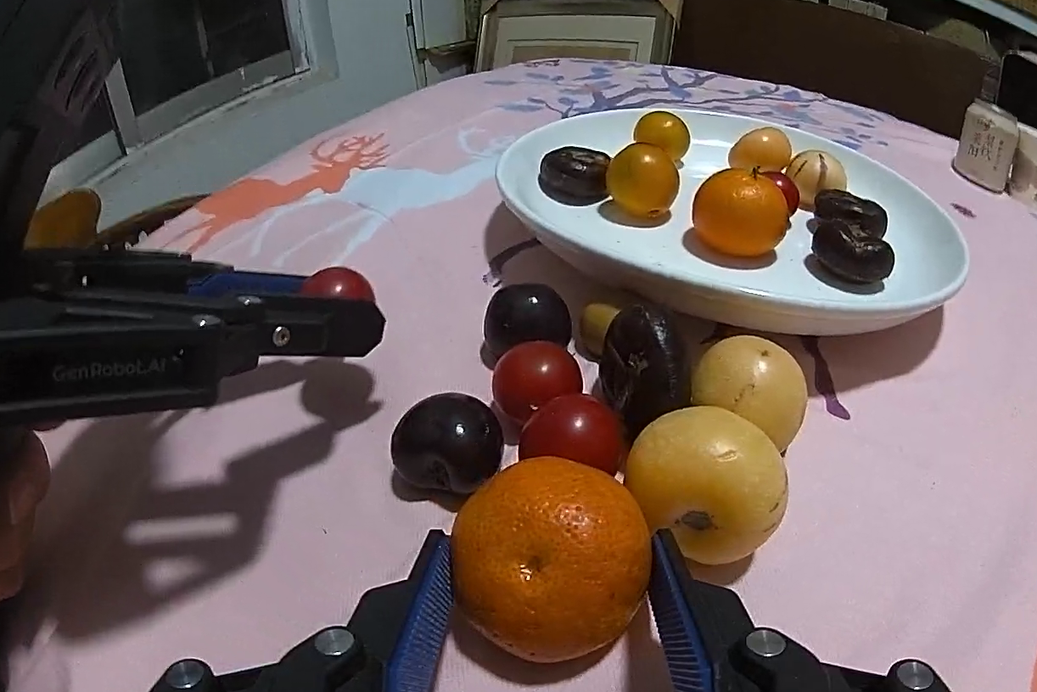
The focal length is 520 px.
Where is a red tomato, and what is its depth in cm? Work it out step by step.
Location: (574, 428)
Opposite edges: (527, 422), (622, 439)
Span in the image = √((622 - 527)² + (439 - 422)²) = 97 px
True span ≈ 2.7 cm
Depth = focal length × true span / span in the image = 520 × 2.7 / 97 = 14.5 cm
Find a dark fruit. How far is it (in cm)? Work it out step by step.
Location: (447, 440)
Opposite edges: (392, 433), (502, 450)
Span in the image = √((502 - 392)² + (450 - 433)²) = 111 px
True span ≈ 3.3 cm
Depth = focal length × true span / span in the image = 520 × 3.3 / 111 = 15.5 cm
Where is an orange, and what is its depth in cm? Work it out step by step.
Location: (551, 551)
Opposite edges: (452, 559), (650, 559)
Span in the image = 650 - 452 = 198 px
True span ≈ 4.3 cm
Depth = focal length × true span / span in the image = 520 × 4.3 / 198 = 11.3 cm
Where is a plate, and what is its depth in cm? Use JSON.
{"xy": [923, 248], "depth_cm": 22.2}
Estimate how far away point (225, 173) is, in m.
1.03
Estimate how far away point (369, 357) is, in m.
0.20
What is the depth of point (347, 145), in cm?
38.0
